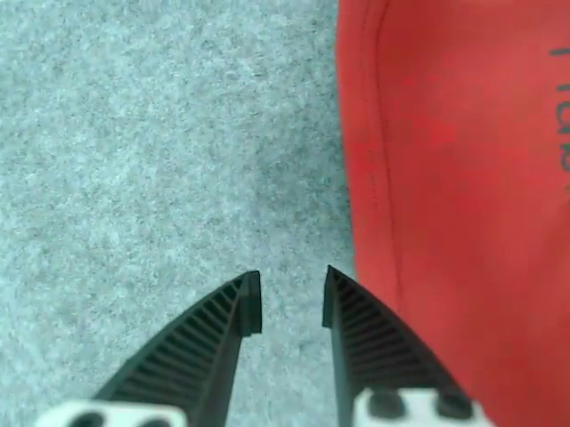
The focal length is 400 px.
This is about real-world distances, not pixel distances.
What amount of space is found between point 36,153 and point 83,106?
0.04 metres

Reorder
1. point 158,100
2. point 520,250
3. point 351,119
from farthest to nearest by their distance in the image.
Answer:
point 158,100, point 351,119, point 520,250

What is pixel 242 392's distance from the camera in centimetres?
18.0

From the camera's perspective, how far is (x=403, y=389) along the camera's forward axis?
3.16 inches

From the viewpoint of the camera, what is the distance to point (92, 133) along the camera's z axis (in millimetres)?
200

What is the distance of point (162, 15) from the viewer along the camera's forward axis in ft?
0.64

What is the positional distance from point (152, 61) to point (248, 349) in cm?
14.3

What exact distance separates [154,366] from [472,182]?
12.3 cm

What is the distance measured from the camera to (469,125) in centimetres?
14.9

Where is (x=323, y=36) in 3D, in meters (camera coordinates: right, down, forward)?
(0.018, -0.078, 0.178)

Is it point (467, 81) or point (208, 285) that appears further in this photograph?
point (208, 285)

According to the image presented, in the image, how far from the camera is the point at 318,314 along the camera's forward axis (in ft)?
0.57

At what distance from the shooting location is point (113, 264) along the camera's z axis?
196 mm

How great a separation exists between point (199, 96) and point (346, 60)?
0.229ft

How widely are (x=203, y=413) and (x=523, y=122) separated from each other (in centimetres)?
14.2

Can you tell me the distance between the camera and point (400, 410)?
0.243 ft

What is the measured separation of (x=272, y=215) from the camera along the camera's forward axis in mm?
181

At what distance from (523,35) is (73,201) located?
0.21m

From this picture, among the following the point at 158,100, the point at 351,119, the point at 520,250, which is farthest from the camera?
the point at 158,100

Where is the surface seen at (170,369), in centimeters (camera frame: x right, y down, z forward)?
(-2.5, 3.4, 8.8)

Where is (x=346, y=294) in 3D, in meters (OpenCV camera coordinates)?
(0.019, 0.024, 0.119)

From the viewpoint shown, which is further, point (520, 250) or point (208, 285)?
point (208, 285)

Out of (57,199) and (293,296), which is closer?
(293,296)
